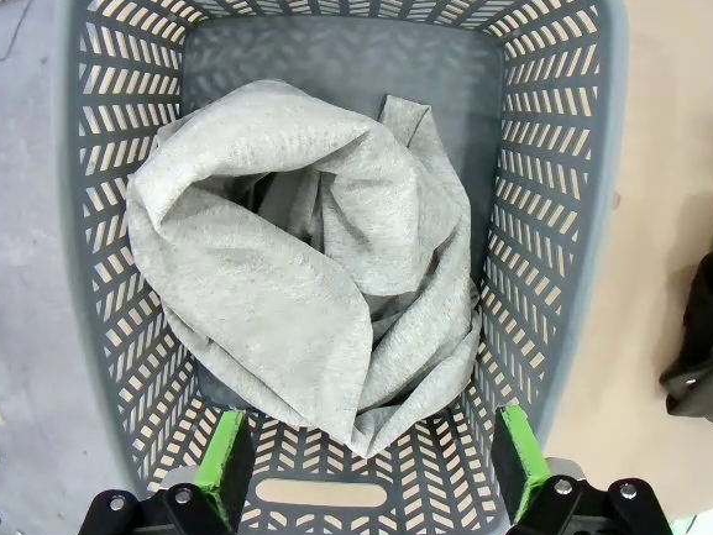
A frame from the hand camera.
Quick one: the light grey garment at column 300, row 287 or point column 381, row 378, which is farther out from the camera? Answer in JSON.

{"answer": "point column 381, row 378"}

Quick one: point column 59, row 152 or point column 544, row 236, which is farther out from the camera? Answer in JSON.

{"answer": "point column 544, row 236"}

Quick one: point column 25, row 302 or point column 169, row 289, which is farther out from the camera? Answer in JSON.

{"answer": "point column 25, row 302"}

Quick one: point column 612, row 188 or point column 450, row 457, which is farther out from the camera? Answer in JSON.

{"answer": "point column 450, row 457"}

